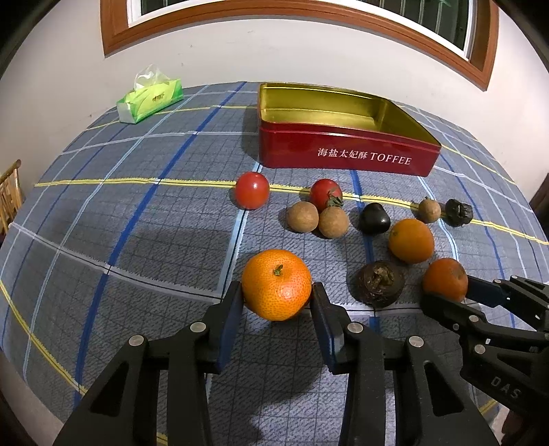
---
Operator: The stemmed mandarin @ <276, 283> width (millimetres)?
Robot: 38 millimeters
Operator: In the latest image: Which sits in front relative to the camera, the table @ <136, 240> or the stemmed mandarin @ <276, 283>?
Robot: the stemmed mandarin
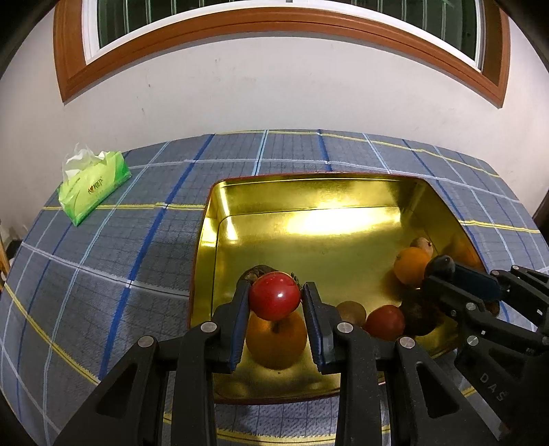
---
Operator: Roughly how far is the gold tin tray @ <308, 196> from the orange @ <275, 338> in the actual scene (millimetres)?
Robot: 144 millimeters
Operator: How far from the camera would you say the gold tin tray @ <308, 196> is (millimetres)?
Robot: 212 millimeters
